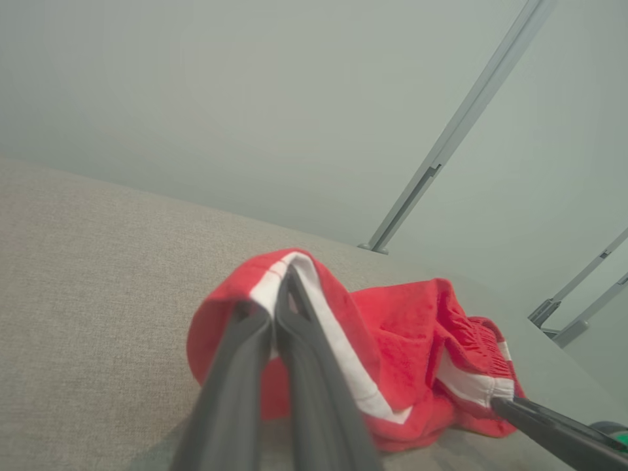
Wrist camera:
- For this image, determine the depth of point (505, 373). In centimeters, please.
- Estimated at 23.2 centimeters.
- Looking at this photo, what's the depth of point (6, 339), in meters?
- The depth is 0.153 meters.
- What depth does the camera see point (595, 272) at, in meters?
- Depth: 1.267 meters.
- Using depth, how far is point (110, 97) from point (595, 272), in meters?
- Somewhere around 1.613 meters.
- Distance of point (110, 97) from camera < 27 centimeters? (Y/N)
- N.
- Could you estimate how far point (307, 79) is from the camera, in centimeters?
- Depth: 57.7 centimeters.
